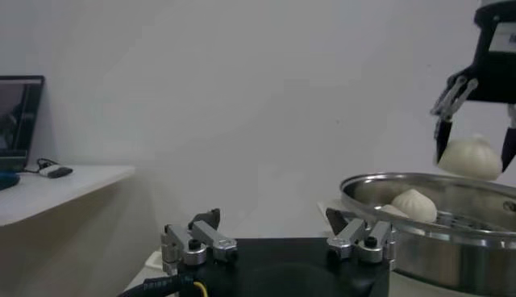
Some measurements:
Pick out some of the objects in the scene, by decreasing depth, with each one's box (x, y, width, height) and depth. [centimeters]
black monitor: [0, 76, 44, 96]; 70.6 cm
computer mouse: [39, 164, 34, 14]; 59.1 cm
stainless steel steamer pot: [340, 173, 176, 123]; 27.7 cm

